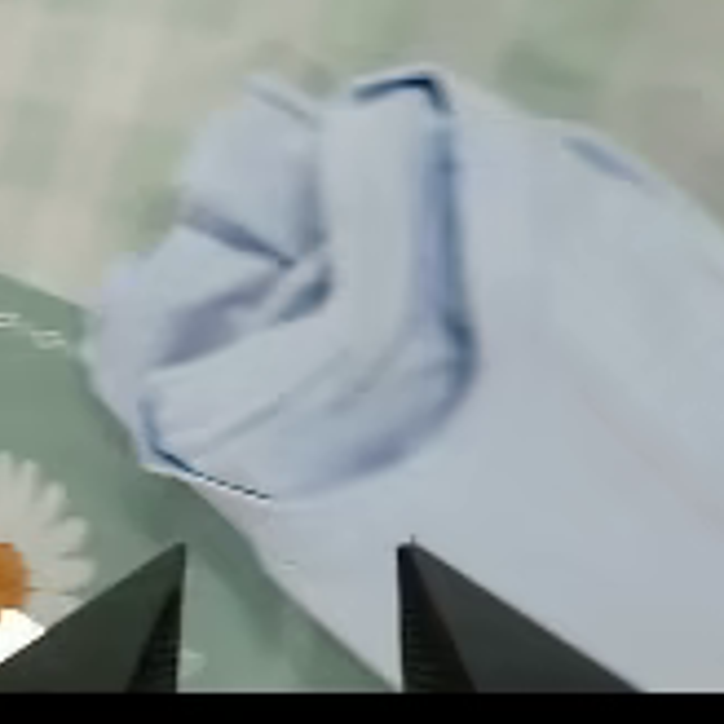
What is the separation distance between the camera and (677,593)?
29.4cm

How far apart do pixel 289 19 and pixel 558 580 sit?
0.728 ft

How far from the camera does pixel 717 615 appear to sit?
28.8 centimetres

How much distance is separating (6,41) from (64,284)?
0.407 ft

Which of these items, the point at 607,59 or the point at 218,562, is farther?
the point at 218,562

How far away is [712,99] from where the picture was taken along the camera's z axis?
0.290 meters

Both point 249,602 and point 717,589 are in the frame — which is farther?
point 249,602

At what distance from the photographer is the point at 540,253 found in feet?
1.038

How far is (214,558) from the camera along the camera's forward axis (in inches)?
15.35

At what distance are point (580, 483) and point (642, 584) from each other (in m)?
0.034

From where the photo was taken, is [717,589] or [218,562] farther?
[218,562]

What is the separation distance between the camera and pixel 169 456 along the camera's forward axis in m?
0.376

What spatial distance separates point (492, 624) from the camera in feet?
0.511

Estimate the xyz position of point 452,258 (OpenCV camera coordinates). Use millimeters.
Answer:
(29, -33, 328)

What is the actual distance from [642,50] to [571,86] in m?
0.022

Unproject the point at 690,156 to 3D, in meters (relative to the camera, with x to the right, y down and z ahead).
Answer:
(0.092, -0.057, 0.293)

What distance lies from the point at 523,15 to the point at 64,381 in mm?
245

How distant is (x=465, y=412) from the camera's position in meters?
0.331

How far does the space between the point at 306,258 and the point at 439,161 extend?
2.34 inches

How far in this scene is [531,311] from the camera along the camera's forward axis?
31.7 centimetres

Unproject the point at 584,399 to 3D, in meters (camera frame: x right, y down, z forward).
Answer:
(0.067, 0.011, 0.311)
